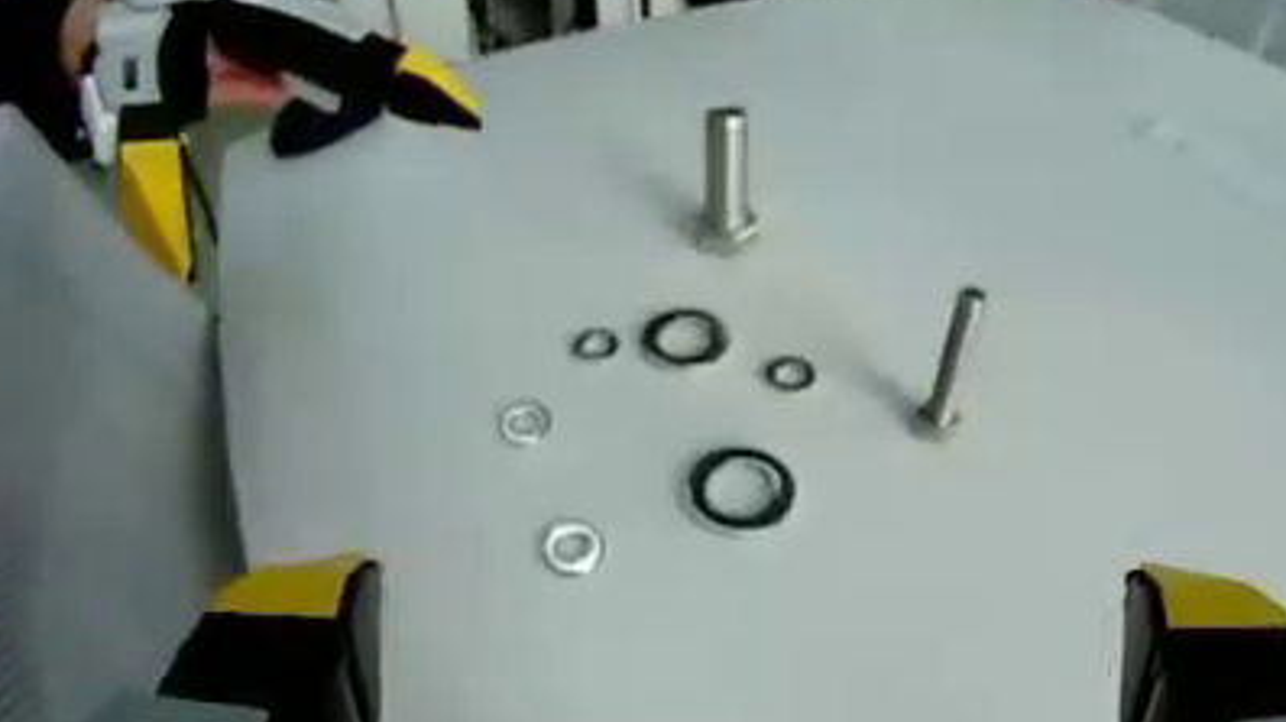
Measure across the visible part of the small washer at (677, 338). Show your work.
Real span ≈ 3.4 cm
Opposite edges: (643, 338), (727, 338)
Span in pixels = 727 - 643 = 84 px
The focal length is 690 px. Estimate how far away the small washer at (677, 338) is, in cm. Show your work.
Depth = focal length * real span / span in pixels = 690 * 3.4 / 84 = 27.9 cm
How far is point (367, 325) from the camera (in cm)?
27.8
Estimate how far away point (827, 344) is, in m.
0.270
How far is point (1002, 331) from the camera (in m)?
0.277
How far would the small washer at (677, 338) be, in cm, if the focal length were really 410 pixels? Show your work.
Depth = focal length * real span / span in pixels = 410 * 3.4 / 84 = 16.6 cm
